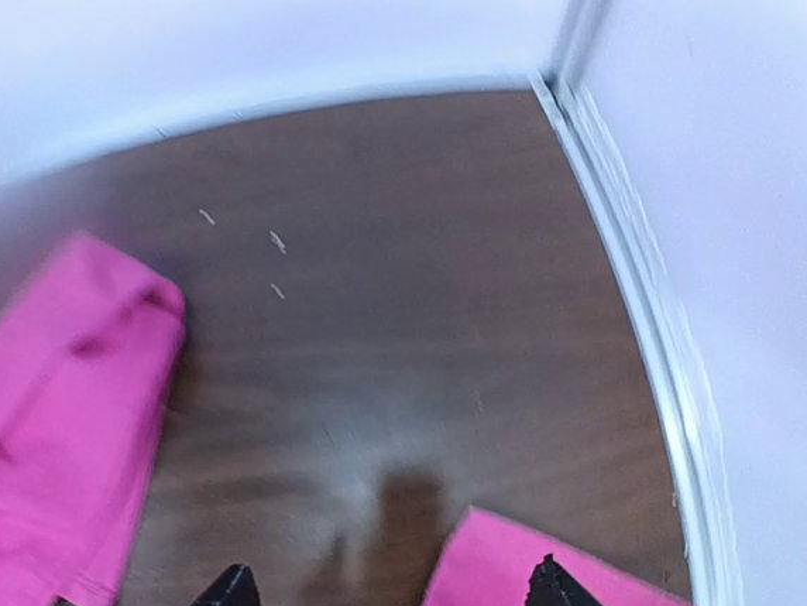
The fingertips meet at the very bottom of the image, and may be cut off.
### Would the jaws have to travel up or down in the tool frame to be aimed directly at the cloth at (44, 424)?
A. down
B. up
A

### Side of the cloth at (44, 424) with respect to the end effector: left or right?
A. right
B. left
B

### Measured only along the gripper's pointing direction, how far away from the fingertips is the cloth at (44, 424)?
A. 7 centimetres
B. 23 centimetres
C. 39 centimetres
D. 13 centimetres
D

